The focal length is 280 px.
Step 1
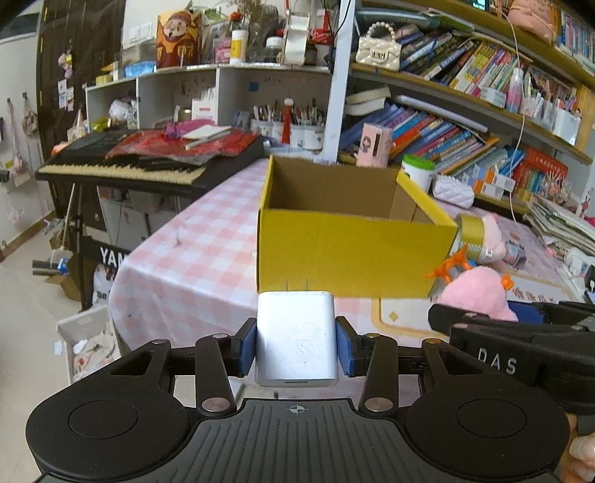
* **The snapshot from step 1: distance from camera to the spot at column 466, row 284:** 15.4 centimetres
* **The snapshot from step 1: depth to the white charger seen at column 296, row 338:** 13.1 centimetres
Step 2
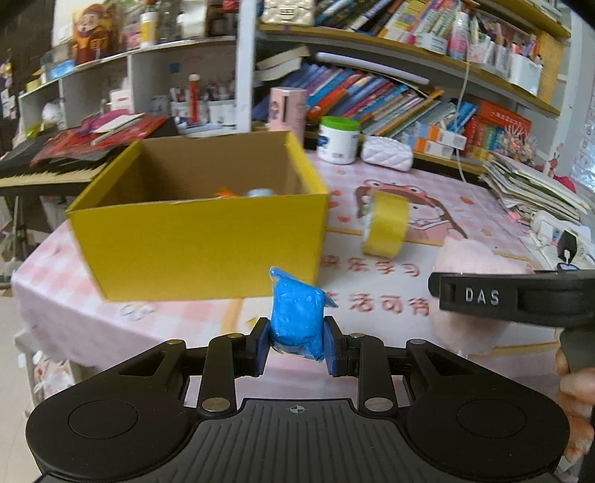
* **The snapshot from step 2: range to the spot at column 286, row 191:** 43.6 centimetres
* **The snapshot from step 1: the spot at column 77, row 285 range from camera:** 107.8 centimetres
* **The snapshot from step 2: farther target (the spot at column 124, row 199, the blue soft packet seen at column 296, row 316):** the spot at column 124, row 199
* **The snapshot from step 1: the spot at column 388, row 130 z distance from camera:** 64.0 centimetres
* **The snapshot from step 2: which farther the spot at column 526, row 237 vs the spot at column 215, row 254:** the spot at column 526, row 237
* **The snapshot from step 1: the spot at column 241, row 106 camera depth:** 96.3 centimetres
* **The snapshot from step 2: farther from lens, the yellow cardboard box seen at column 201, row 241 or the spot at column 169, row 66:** the spot at column 169, row 66
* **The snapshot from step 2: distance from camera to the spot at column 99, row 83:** 80.7 centimetres
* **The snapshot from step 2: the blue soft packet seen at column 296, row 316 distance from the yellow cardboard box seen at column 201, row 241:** 13.1 centimetres
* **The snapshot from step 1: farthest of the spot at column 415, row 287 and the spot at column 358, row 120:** the spot at column 358, row 120
